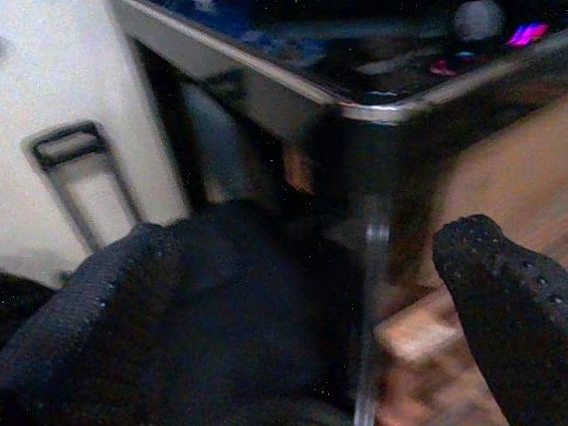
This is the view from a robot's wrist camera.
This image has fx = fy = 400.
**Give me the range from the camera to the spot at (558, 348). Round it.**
around 0.06 m

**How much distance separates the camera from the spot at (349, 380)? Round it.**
around 0.46 m

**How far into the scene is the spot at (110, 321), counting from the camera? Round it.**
around 0.07 m

